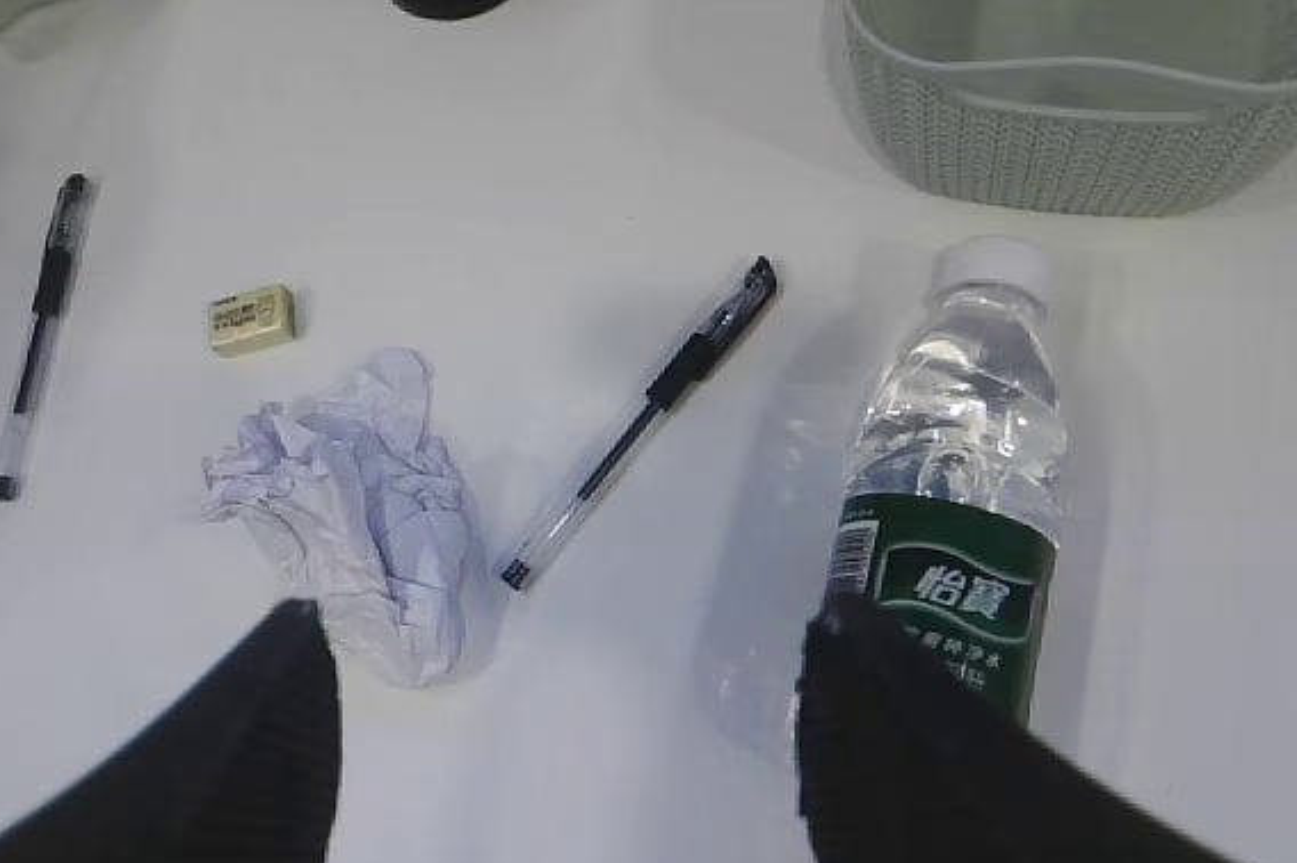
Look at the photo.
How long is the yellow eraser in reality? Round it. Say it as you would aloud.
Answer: four centimetres
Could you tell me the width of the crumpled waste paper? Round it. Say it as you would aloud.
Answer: seven centimetres
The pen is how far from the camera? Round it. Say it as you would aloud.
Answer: forty centimetres
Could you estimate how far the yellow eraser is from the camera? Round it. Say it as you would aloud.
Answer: forty-five centimetres
